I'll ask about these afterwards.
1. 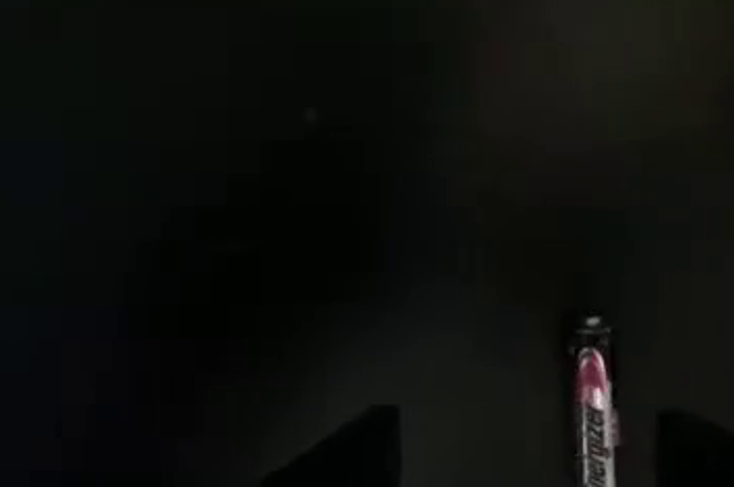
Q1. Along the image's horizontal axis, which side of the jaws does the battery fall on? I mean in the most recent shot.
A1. right

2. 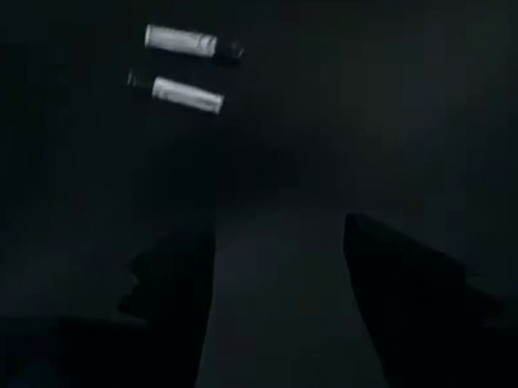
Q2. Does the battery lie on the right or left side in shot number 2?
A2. left

